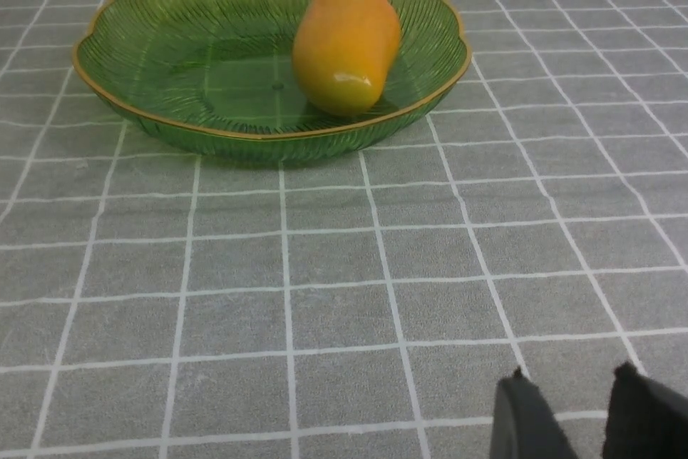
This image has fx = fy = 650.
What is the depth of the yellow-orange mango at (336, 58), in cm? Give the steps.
True size ~ 6.2 cm
Endpoints: (291, 58), (395, 58)
Size in the image = 395 - 291 = 104 px
Distance = focal length * true size / size in the image = 650 * 6.2 / 104 = 38.8 cm
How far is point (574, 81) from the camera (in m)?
0.445
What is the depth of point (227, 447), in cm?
23.8
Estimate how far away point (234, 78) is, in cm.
44.6
